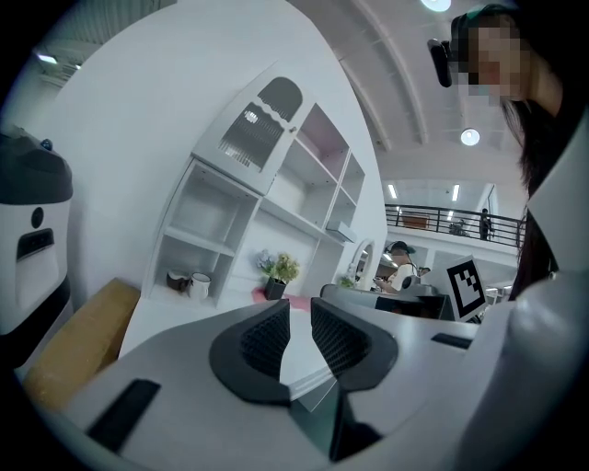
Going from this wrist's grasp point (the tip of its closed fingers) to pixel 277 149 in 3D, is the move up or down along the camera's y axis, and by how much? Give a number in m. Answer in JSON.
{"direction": "up", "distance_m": 0.401}

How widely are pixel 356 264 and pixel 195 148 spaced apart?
1.737m

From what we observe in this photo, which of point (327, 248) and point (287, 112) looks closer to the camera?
point (287, 112)

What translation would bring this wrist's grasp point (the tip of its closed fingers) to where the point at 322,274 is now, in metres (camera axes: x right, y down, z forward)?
(0.189, 0.256, 0.907)

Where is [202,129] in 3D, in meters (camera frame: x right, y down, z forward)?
(-0.447, -0.502, 0.494)

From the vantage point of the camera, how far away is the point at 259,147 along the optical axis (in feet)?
1.547

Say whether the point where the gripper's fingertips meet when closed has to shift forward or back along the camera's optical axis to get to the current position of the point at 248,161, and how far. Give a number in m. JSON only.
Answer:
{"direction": "forward", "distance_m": 0.345}

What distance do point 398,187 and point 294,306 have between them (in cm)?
580.6

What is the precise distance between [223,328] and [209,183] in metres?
0.685

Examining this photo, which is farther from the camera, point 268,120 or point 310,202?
point 310,202

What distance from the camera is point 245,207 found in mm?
606

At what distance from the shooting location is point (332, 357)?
7.8 centimetres

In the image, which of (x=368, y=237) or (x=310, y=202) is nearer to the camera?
(x=310, y=202)

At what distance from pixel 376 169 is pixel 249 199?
2.020m

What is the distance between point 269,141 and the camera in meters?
0.488

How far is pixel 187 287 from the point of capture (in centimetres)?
46.7

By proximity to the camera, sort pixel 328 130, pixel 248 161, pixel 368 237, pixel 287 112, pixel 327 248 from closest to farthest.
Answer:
pixel 248 161, pixel 287 112, pixel 328 130, pixel 327 248, pixel 368 237

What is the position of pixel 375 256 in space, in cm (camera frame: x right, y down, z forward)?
(131.7, 37.6, 213.3)

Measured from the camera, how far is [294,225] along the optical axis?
0.932 metres

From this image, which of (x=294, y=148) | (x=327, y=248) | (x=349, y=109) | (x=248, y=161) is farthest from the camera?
(x=349, y=109)

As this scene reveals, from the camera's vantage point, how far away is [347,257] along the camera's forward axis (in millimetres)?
1503

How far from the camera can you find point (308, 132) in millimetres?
847

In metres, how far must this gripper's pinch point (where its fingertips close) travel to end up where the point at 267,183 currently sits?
0.492

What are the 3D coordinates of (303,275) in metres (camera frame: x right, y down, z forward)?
(0.055, 0.338, 1.093)

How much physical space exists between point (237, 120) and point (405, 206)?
18.452ft

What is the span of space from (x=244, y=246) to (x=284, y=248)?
0.287 m

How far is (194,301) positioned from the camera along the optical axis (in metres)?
0.443
